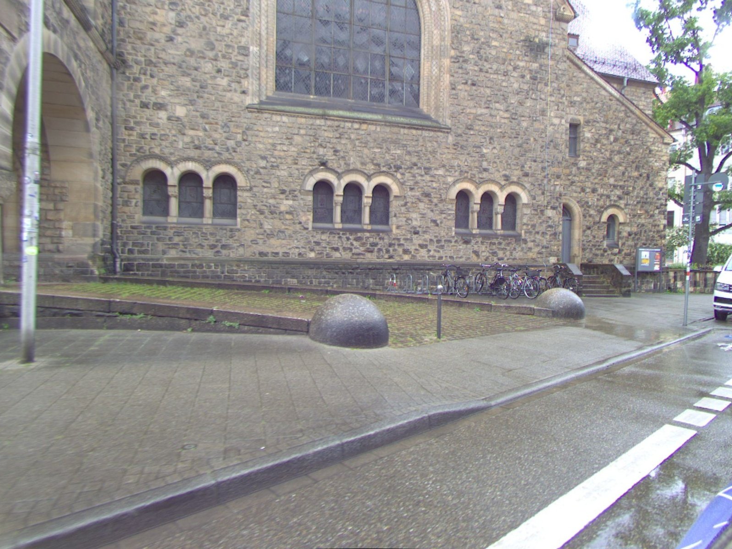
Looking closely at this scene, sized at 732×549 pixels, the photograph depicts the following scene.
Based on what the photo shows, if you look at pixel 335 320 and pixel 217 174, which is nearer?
pixel 335 320

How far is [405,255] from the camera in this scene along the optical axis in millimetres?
16182

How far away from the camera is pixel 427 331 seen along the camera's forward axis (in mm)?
8520

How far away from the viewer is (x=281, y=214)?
48.9ft

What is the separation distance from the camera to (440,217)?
16.5 m

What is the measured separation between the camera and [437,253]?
651 inches

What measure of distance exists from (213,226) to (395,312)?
7.24 m

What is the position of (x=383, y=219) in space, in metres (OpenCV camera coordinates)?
(0.63, -1.91, 16.38)

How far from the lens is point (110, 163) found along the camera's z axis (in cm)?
1344

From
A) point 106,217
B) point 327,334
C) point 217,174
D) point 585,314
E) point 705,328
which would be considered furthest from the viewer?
point 217,174

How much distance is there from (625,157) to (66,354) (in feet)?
71.1

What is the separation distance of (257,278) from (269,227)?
66.2 inches

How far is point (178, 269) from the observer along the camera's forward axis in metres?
14.0

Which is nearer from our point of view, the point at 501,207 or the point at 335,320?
the point at 335,320

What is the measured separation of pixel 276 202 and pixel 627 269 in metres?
13.4

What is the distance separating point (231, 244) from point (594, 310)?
1101 cm

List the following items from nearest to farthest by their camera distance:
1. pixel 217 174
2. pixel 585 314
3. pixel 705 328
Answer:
pixel 705 328 → pixel 585 314 → pixel 217 174

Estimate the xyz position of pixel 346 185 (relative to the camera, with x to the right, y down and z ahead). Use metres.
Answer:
(-0.68, -3.03, 15.93)

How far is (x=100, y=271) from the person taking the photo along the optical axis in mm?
12264

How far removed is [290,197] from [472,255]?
6993 millimetres

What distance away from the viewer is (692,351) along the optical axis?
7.83 m

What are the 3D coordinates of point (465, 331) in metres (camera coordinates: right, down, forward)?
(1.92, 1.06, 8.77)

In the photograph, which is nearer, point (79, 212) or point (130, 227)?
point (79, 212)
